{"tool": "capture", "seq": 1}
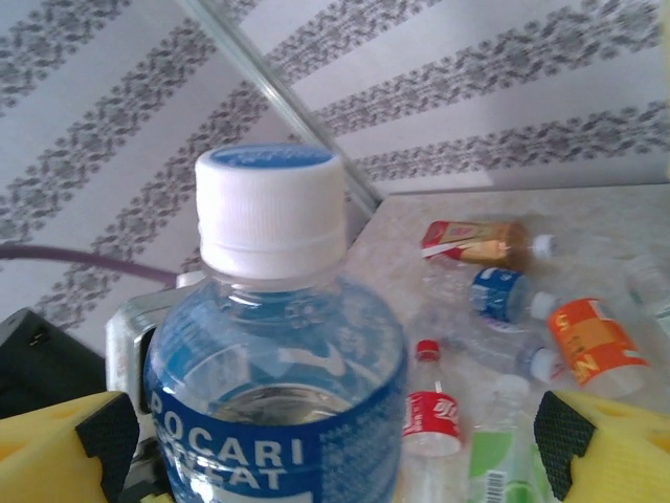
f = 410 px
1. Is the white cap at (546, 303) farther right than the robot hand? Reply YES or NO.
YES
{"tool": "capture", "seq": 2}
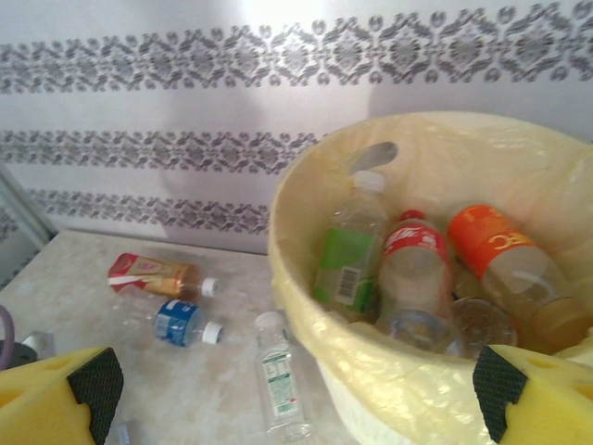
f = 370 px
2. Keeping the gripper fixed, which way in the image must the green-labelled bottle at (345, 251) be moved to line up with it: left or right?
left
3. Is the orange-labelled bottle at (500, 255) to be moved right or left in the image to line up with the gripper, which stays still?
left
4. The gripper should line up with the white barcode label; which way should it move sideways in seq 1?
right
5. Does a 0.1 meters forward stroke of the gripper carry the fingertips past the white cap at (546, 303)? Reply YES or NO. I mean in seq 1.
NO
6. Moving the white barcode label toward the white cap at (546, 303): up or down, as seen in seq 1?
up
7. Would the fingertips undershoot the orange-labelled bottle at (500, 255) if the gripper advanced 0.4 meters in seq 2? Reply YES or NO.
NO
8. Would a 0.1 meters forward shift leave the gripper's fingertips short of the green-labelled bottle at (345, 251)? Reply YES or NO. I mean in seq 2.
YES
